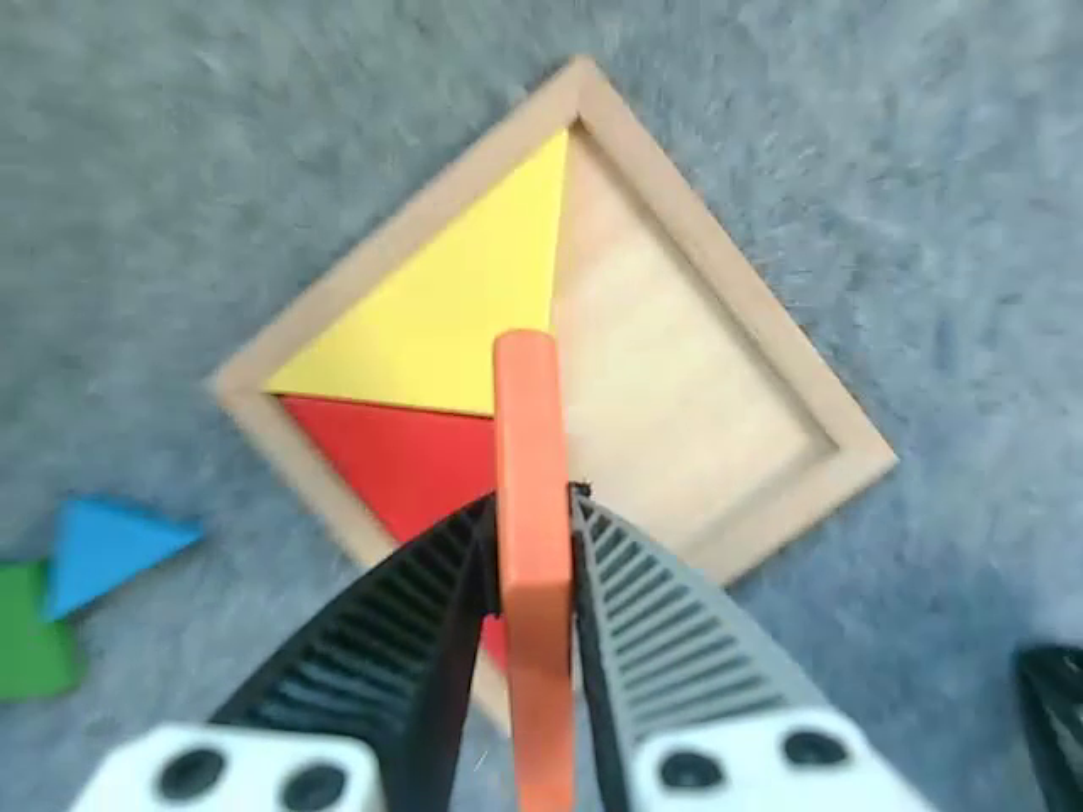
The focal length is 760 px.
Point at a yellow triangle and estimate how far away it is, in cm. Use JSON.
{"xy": [450, 305], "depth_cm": 18.8}
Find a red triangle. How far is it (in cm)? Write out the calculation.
Position in the image: (396, 464)
Endpoints: (377, 518), (392, 406)
Size in the image = √((392 - 377)² + (518 - 406)²) = 113 px
True size ≈ 3.0 cm
Depth = focal length · true size / size in the image = 760 · 3.0 / 113 = 20.2 cm
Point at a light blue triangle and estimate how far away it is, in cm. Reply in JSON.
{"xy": [112, 538], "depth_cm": 20.1}
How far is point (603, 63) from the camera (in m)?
0.187
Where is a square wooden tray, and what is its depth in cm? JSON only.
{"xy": [738, 279], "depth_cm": 18.5}
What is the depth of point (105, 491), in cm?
21.0
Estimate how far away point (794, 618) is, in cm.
20.1
